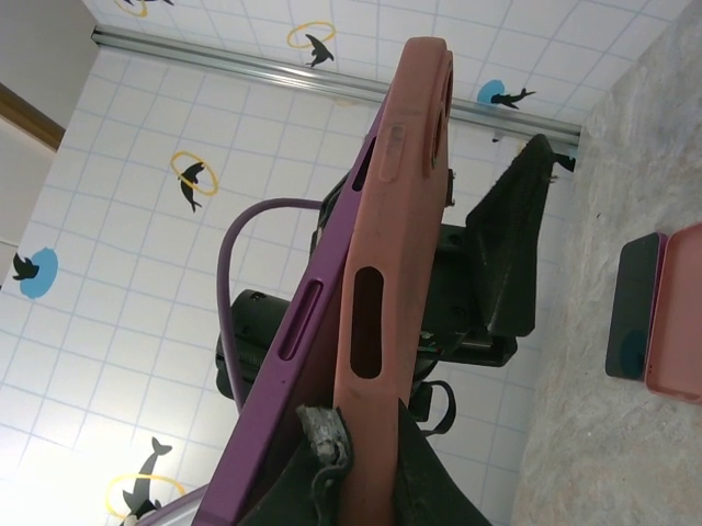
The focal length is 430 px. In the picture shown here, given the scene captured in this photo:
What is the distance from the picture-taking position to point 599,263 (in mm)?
548

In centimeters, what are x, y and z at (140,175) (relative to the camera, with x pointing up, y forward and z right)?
(16.7, 81.0, -40.7)

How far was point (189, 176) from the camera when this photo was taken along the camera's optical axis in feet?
2.653

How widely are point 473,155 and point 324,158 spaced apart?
28.0 cm

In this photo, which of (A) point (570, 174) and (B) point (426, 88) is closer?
(B) point (426, 88)

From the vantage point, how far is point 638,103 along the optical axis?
1.798 ft

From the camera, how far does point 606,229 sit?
1.804 ft

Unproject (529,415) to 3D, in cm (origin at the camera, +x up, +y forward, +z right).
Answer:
(-25.1, 70.2, 28.6)

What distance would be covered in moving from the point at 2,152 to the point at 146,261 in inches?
63.73

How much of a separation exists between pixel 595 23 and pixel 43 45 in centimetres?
210.0

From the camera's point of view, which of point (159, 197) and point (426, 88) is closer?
point (426, 88)

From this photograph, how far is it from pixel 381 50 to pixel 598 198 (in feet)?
1.378

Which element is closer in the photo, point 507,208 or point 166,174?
point 507,208

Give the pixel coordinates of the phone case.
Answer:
(397,230)

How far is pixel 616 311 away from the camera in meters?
0.460

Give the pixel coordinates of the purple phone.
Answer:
[295, 353]

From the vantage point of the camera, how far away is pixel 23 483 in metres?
0.714

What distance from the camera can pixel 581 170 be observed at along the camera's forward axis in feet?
2.235

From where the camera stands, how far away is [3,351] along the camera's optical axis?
2.473ft
